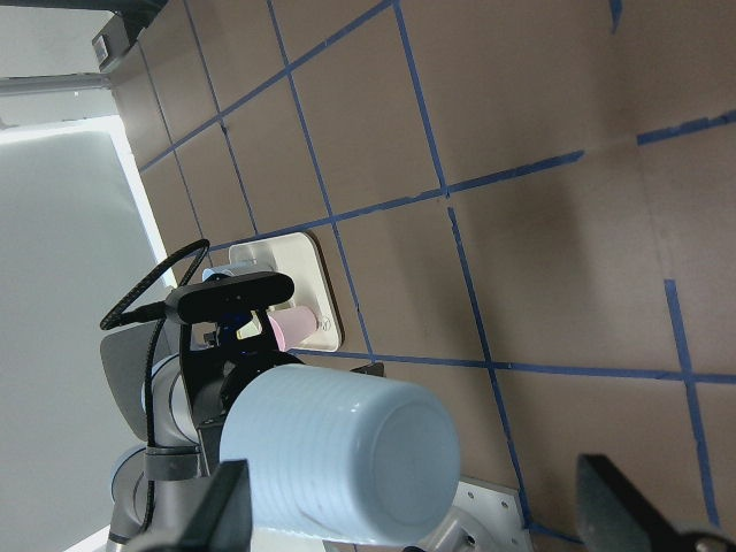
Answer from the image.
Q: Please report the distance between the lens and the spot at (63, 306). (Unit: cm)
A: 213 centimeters
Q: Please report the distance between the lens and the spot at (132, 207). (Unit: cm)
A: 238 centimeters
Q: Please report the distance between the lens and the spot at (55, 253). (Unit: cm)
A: 215 centimeters
